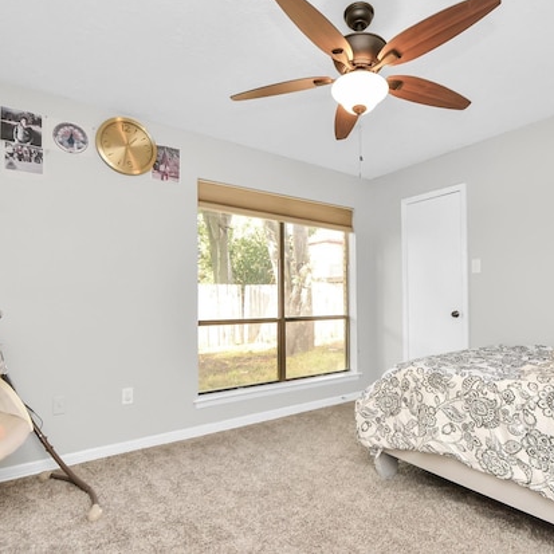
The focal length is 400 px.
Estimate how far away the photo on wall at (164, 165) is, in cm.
305.3
